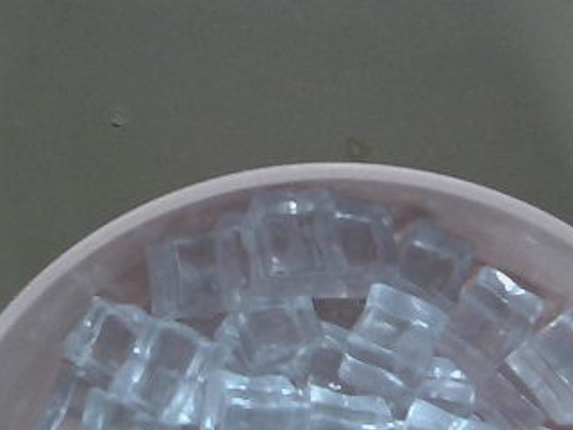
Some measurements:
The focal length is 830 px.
Query: depth of pixel (154,197)
Result: around 282 millimeters
Query: What's the camera depth reading for pixel (504,300)?
Result: around 234 millimeters
Query: So how far away from us is pixel (256,222) in this picture?
Result: around 222 millimeters
Query: How far back from the lens is pixel (56,427)?
Result: around 238 millimeters
